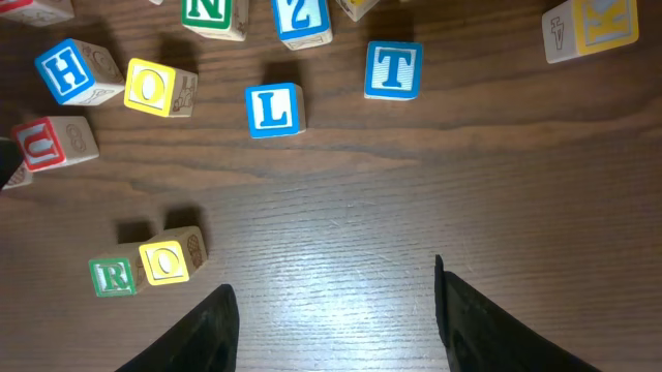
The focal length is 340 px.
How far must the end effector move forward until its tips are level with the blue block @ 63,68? 14.2 cm.
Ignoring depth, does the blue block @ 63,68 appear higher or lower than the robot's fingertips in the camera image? Higher.
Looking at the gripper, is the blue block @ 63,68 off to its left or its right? Left.
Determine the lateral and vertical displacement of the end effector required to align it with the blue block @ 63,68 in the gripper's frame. 16.3 cm left and 5.1 cm up.
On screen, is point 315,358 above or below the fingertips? Below.
